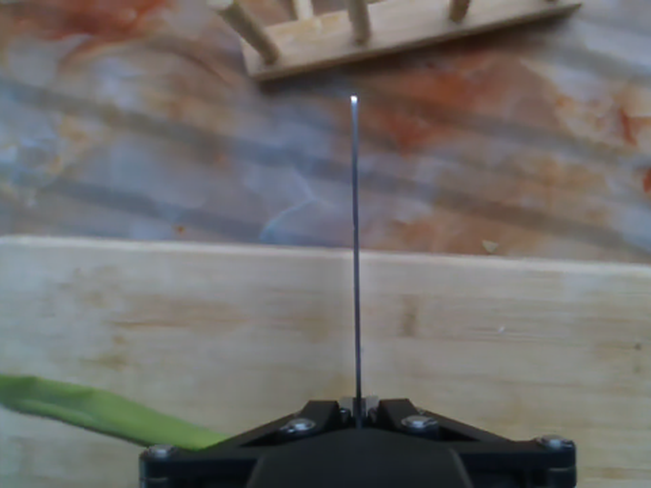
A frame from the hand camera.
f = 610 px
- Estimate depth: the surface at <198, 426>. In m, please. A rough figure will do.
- Approximately 0.30 m
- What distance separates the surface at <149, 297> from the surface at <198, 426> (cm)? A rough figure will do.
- Approximately 7 cm
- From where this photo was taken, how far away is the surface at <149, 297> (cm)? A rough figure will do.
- Approximately 30 cm
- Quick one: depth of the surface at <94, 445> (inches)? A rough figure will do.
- Approximately 12 in
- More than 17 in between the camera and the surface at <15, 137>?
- No
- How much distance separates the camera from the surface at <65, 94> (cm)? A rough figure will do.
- Approximately 31 cm
